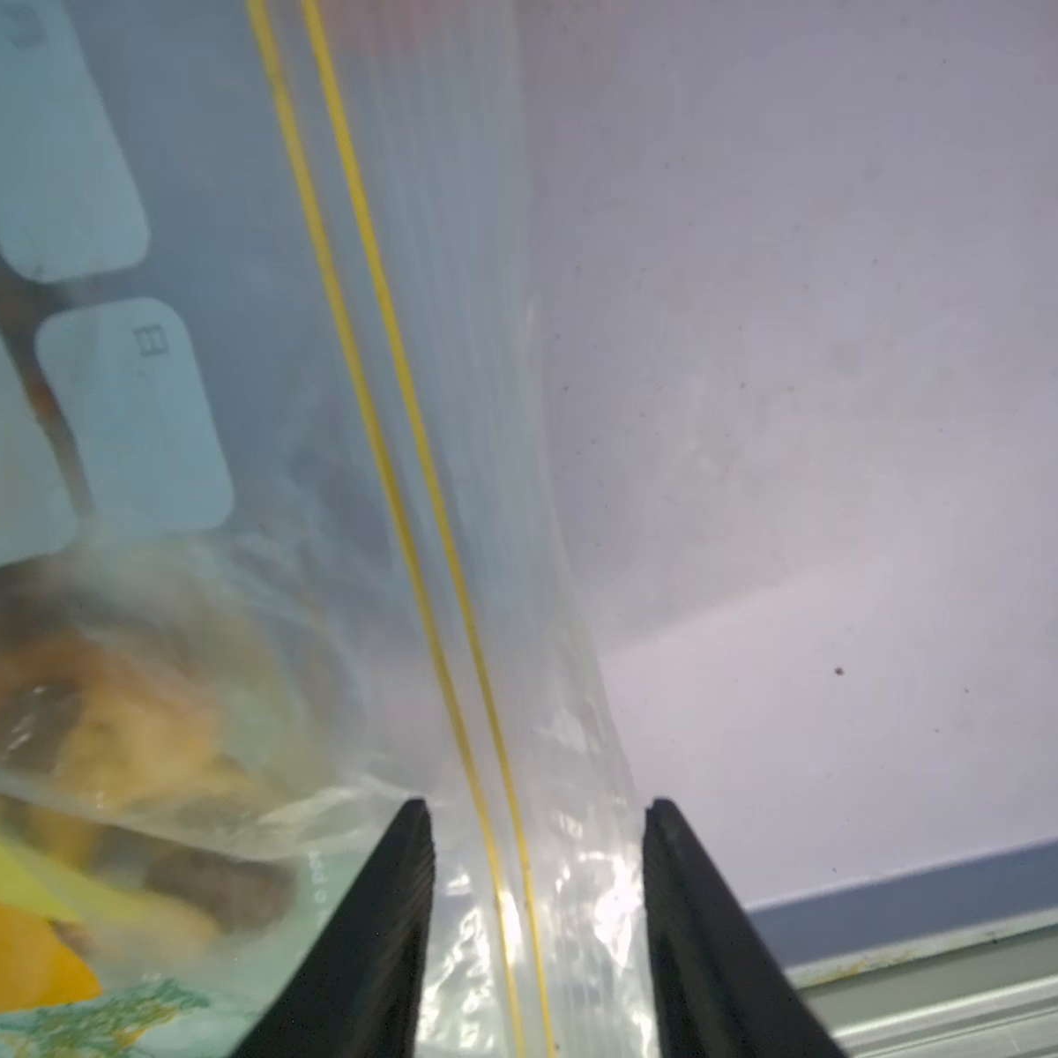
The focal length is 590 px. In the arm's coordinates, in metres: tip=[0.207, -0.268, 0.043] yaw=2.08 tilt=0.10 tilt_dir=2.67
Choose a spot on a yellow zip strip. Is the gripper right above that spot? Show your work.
Yellow zip strip: pixel (465, 755)
Going straight down, the gripper lands at: (512, 684)
Gap right in the picture ≈ -0.010 m
Gap up in the picture ≈ -0.010 m
Picture right, in the arm's axes = (cos(yaw), sin(yaw)) = (cos(2.08), sin(2.08)) = (-0.487, 0.873)
Picture up, in the arm's axes = (-sin(yaw), cos(yaw)) = (-0.873, -0.487)
Move = gap right * picture right + gap up * picture up = -0.010 * (-0.487, 0.873) + (-0.010) * (-0.873, -0.487) = (0.014, -0.004) m
New position = tip + move = (0.207, -0.268) + (0.014, -0.004) = (0.221, -0.272) m
Length of the move = sqrt(0.014^2 + (-0.004)^2) = 0.015 m
Lined up (within 0.02 m)? 0.015 < 0.02, so yes
